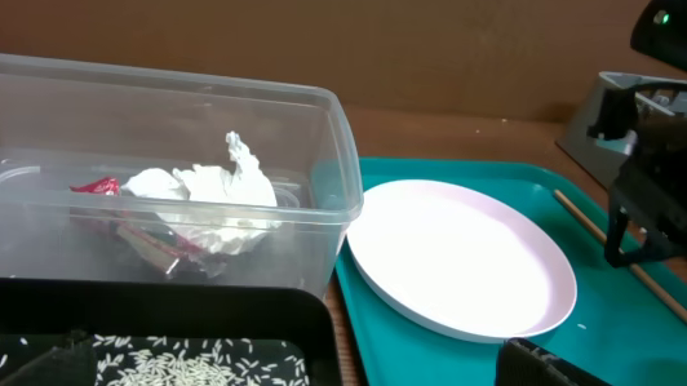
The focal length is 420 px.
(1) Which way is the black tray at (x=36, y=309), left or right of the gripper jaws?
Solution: left
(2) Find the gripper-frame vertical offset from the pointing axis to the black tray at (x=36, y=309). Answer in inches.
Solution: down by 3.6
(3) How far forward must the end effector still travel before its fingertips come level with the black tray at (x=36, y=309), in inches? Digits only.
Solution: 4.9
